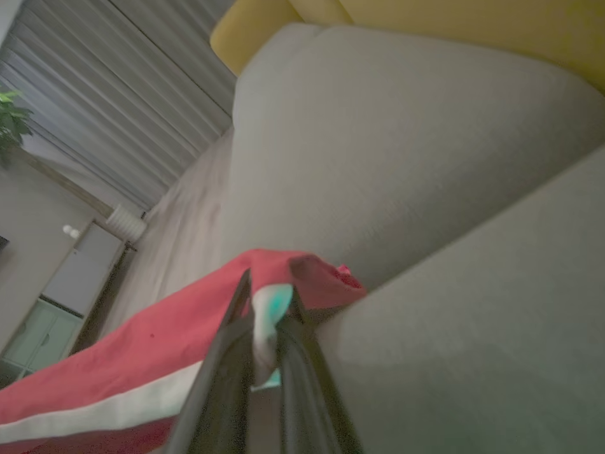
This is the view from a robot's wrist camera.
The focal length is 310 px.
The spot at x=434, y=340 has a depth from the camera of 210 mm.
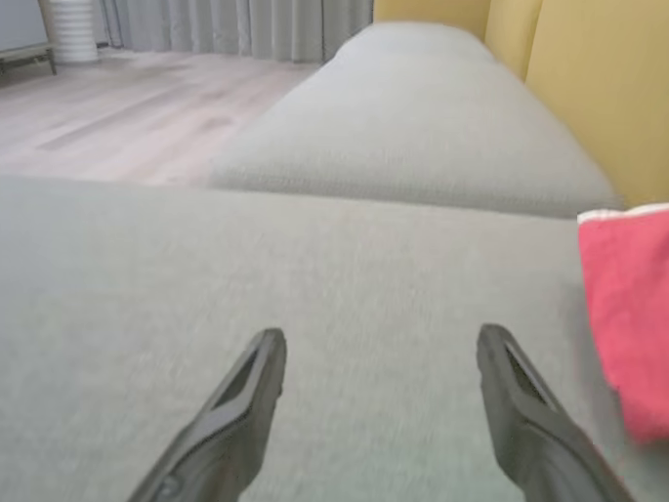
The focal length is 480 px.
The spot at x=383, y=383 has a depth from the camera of 222 mm.
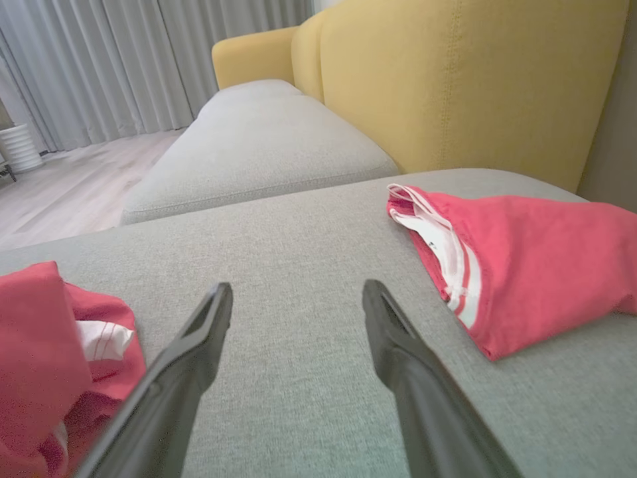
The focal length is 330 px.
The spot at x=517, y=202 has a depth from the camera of 276 mm.
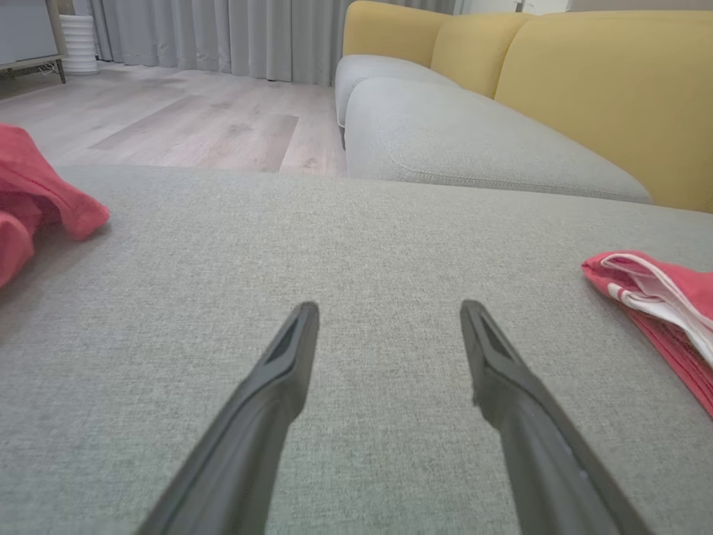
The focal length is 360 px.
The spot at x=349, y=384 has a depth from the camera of 171 mm.
